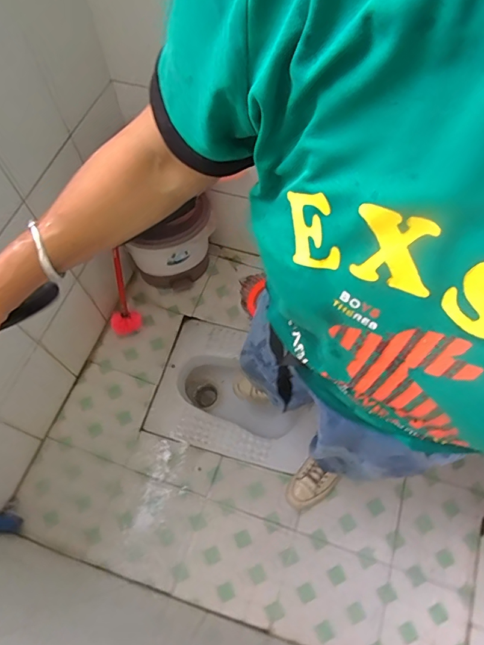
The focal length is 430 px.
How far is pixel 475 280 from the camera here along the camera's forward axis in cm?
19.7

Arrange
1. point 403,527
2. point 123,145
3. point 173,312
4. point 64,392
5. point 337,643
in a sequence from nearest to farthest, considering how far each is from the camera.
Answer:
point 123,145 → point 337,643 → point 403,527 → point 64,392 → point 173,312

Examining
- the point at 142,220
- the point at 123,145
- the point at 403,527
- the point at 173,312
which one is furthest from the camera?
the point at 173,312

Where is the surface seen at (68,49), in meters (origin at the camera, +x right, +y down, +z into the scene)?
(-0.350, -0.551, 0.870)

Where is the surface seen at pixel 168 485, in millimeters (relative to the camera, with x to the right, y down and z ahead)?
(-196, 437, 1146)

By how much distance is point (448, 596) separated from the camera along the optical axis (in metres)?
1.012

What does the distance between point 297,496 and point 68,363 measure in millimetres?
734

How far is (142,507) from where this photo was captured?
1.117 metres

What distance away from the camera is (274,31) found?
0.197 metres

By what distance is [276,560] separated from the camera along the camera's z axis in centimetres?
106.1

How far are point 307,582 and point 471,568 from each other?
398 millimetres

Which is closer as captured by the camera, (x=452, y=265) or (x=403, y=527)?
(x=452, y=265)

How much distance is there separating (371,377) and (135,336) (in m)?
1.114

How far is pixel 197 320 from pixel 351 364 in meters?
1.123

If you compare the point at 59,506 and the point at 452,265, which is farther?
the point at 59,506

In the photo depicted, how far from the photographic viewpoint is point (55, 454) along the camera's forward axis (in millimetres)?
1158

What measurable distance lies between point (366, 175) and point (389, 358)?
0.116 m

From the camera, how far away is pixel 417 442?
36.2cm

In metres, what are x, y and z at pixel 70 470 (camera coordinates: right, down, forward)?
(-0.462, 0.399, 1.152)

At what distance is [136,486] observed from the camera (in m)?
1.142

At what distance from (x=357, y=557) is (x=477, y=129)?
44.65 inches

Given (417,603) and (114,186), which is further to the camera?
(417,603)

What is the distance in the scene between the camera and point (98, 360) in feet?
4.313
